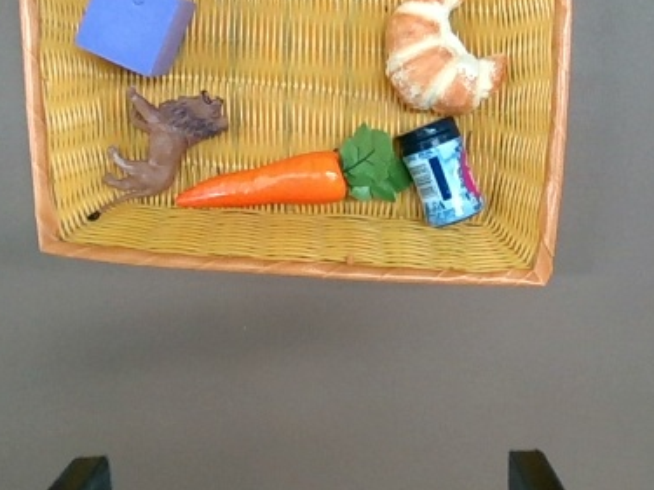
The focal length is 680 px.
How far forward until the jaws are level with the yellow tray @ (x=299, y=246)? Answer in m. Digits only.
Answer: 0.365
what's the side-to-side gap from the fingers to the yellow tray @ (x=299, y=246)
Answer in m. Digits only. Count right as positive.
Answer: -0.032
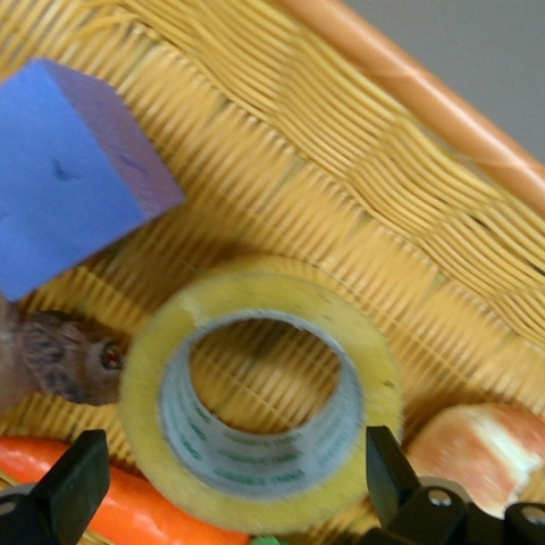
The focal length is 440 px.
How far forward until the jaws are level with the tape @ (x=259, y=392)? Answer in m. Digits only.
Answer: 0.056
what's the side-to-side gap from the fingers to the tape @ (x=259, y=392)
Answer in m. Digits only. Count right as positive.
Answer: +0.007
